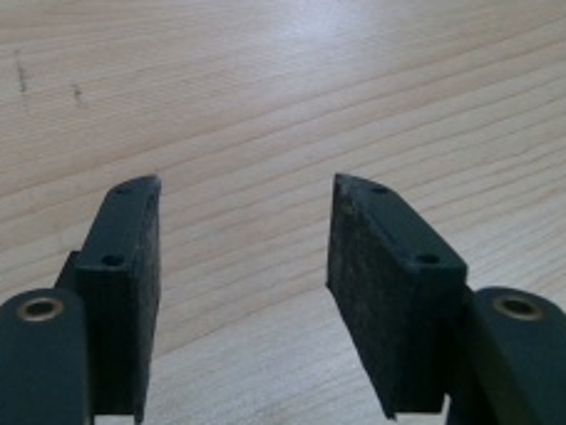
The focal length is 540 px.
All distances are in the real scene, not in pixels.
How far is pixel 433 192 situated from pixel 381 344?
0.400 ft

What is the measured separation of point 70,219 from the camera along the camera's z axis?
17.4 centimetres

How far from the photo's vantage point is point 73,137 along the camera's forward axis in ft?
0.64

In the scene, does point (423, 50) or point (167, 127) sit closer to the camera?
point (167, 127)

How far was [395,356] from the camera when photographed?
3.22 inches

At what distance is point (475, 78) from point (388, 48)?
0.04 metres

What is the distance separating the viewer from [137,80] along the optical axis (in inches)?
8.57

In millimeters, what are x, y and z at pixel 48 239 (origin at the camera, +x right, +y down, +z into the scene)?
(-77, 9, 168)

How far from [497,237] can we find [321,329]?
0.07 metres

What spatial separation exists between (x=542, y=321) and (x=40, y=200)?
0.513ft

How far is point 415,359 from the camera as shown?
81 mm

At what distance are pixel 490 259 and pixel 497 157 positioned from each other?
4.7cm

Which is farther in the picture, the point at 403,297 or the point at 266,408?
the point at 266,408

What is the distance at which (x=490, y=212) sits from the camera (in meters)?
0.20

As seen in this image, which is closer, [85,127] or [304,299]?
[304,299]

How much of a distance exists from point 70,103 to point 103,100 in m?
0.01

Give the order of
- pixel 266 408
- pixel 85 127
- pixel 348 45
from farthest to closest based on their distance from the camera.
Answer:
1. pixel 348 45
2. pixel 85 127
3. pixel 266 408

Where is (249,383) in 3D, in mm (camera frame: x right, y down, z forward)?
(-10, 47, 151)

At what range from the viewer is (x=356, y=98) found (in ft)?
0.74

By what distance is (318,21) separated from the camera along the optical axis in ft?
0.84

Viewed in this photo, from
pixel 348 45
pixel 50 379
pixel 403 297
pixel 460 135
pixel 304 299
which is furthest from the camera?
pixel 348 45

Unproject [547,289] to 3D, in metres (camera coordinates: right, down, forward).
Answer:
(0.080, 0.023, 0.182)

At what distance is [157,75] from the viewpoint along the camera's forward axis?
0.22m
